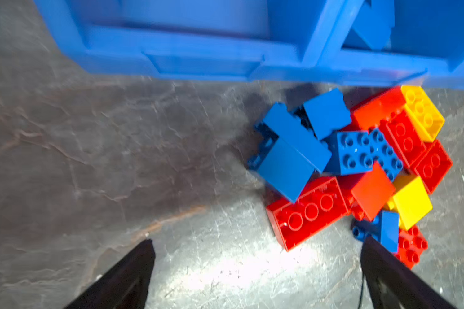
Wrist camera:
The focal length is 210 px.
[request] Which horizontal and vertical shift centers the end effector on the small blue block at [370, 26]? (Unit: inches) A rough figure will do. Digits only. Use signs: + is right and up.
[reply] (4, 3)
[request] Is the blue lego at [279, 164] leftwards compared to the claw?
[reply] no
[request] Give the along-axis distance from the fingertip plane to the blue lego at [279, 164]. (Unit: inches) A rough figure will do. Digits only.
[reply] 3
